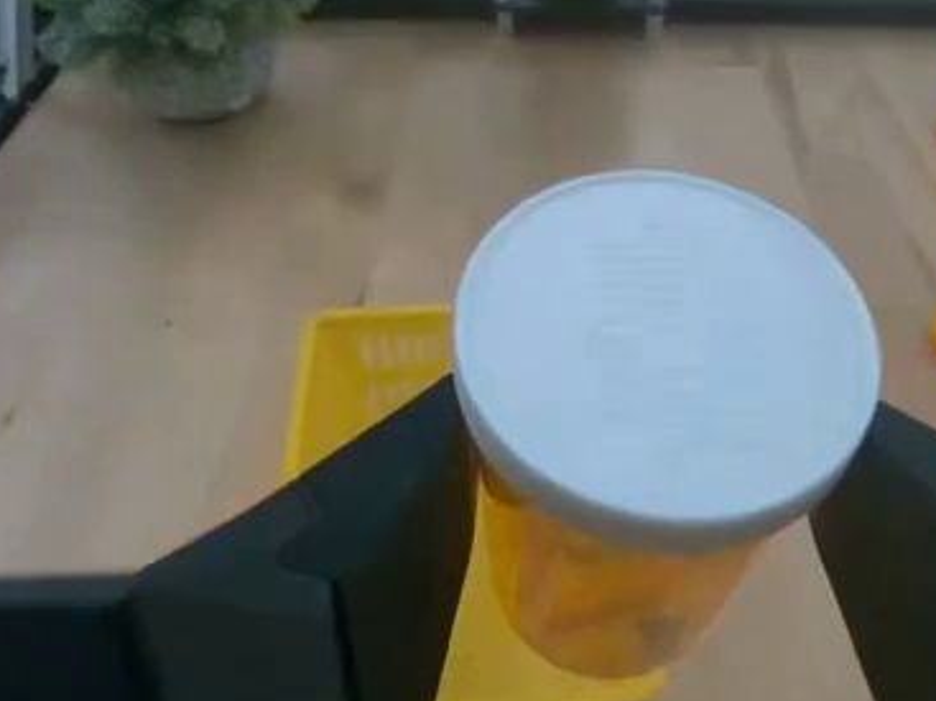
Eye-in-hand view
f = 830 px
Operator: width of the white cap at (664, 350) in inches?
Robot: 1.7 inches.
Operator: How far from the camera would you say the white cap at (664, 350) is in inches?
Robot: 3.2 inches.
